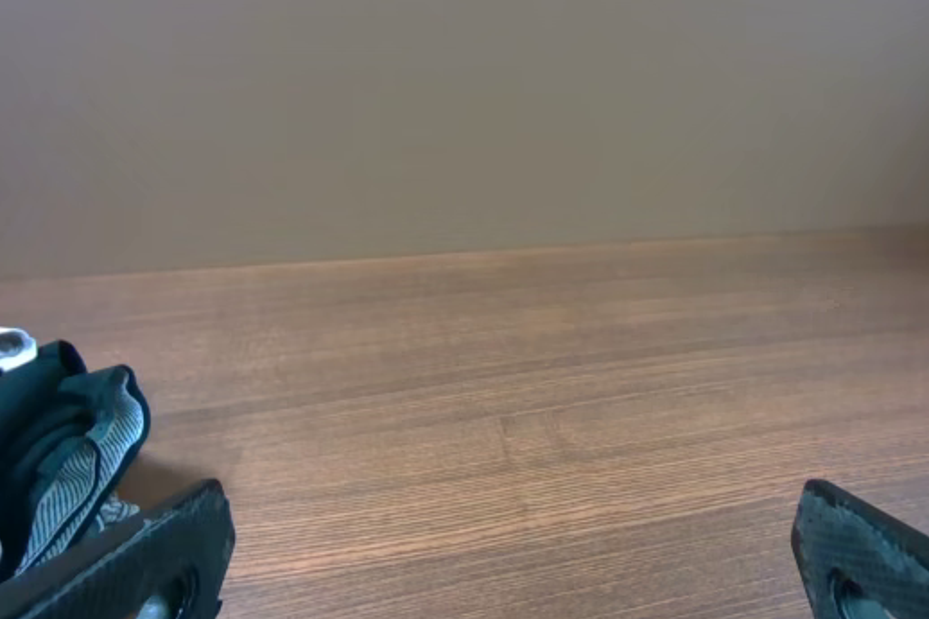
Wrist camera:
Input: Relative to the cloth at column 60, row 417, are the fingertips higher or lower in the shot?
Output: lower
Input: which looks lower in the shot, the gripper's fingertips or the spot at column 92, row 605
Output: the spot at column 92, row 605
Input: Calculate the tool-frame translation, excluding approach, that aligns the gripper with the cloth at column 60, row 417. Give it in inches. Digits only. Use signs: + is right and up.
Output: (-8.7, -3.9)
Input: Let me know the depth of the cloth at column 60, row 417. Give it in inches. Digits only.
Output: 11.0
